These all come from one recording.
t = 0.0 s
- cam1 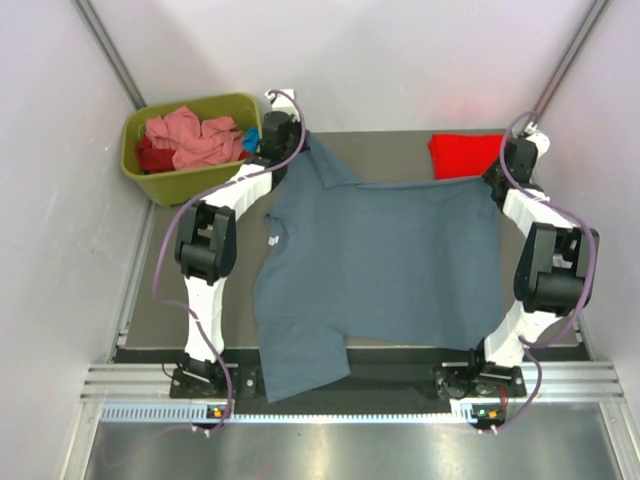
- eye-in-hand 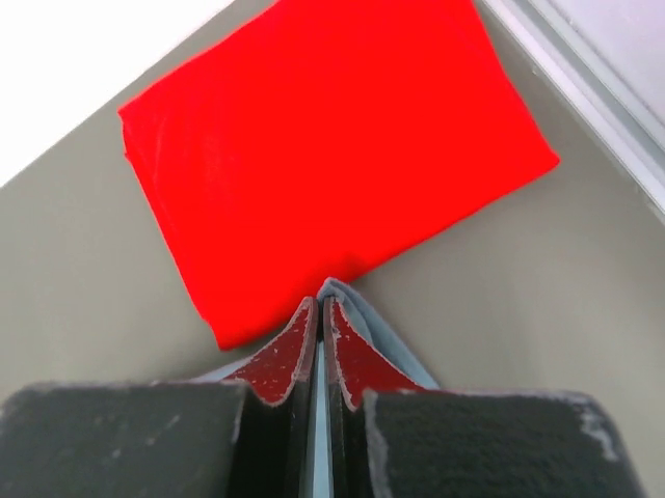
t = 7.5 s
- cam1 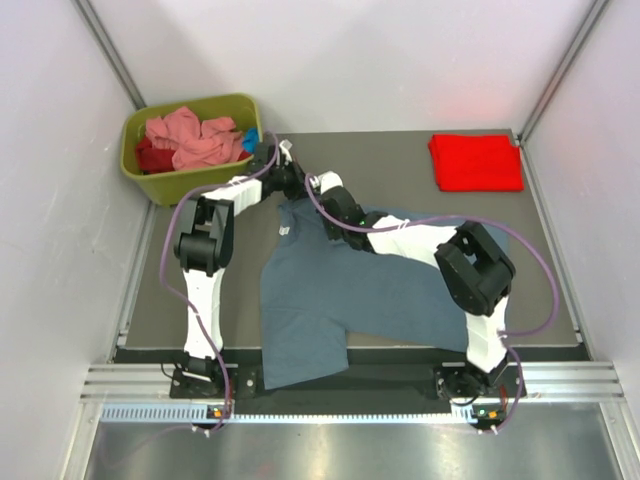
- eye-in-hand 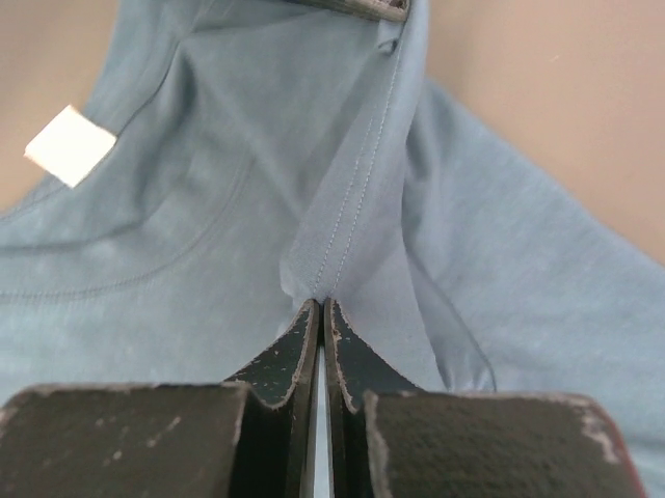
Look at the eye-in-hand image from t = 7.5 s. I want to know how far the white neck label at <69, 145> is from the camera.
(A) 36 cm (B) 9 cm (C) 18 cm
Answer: C
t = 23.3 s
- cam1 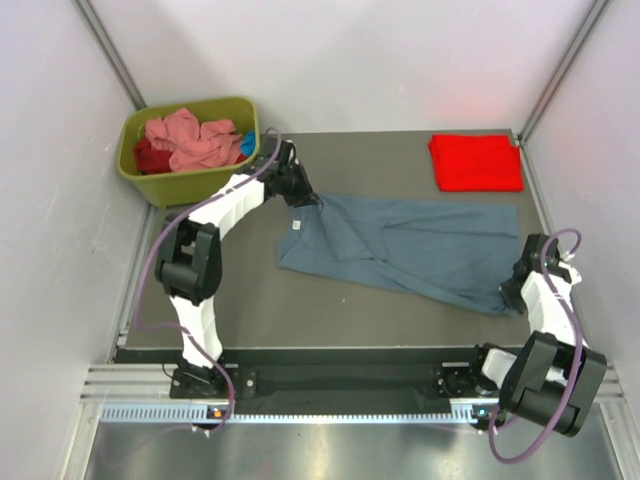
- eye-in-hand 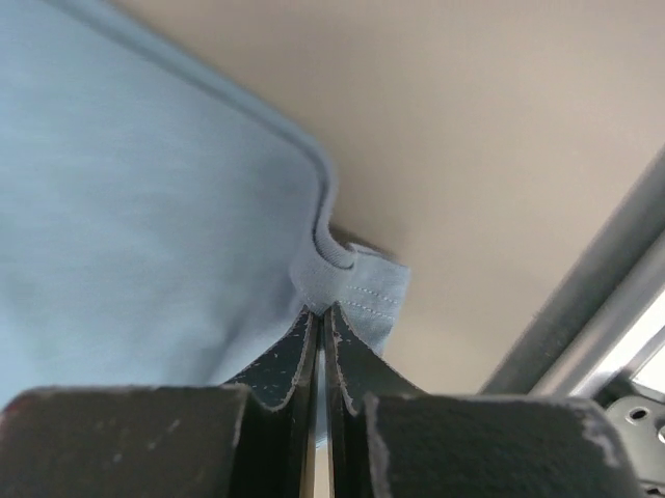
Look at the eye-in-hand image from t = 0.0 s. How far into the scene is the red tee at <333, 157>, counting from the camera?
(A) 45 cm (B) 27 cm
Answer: B
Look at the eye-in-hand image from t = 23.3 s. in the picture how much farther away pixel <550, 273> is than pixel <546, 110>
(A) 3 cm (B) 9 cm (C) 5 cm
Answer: A
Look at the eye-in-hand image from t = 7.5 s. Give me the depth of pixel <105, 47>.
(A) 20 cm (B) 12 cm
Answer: A
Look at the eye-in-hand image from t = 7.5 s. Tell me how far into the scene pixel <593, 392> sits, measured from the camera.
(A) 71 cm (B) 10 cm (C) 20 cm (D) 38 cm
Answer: C
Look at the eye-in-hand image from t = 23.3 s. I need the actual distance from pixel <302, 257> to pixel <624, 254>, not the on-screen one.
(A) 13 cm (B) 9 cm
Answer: A
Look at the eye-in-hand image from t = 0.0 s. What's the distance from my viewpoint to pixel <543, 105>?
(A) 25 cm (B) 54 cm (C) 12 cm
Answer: A
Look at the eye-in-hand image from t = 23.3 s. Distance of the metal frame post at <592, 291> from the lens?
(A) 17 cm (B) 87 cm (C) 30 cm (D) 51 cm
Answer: A
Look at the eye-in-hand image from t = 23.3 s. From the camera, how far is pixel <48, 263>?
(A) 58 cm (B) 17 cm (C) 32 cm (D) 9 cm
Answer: B
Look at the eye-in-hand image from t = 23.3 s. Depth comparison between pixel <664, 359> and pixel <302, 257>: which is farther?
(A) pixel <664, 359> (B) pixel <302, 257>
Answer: A
